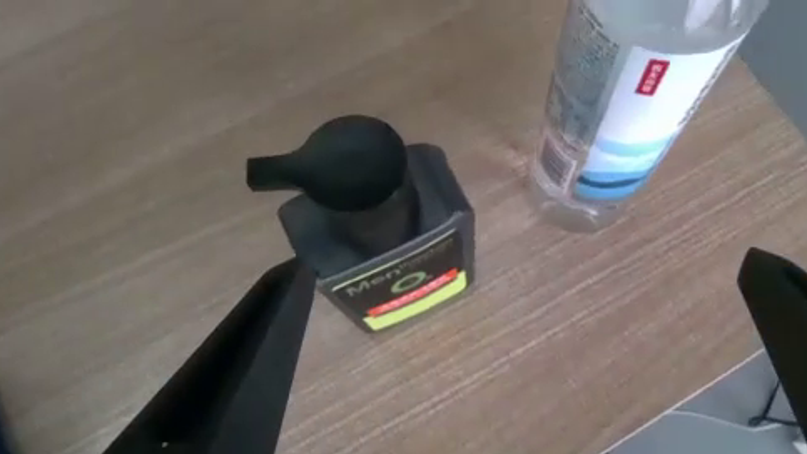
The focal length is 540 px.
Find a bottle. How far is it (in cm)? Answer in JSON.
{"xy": [644, 49], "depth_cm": 15.9}
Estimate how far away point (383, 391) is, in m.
0.268
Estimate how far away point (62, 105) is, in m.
0.306
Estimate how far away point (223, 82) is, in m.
0.310
